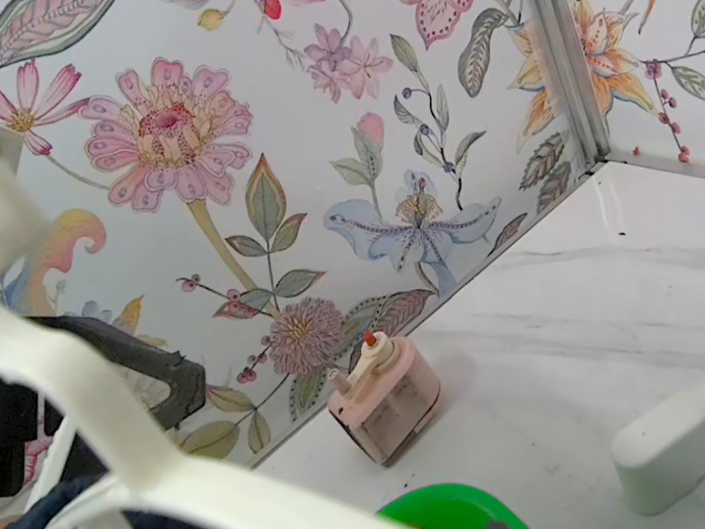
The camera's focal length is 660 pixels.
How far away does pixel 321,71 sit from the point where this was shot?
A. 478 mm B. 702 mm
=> B
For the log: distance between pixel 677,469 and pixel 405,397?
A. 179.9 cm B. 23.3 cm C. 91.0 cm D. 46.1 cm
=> B
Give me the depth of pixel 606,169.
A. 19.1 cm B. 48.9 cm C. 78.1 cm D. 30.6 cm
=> C
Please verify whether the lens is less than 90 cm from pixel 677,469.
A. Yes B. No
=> A
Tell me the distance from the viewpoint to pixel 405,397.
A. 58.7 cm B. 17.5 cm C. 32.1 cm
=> A
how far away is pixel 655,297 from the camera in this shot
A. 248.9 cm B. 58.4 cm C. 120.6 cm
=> B
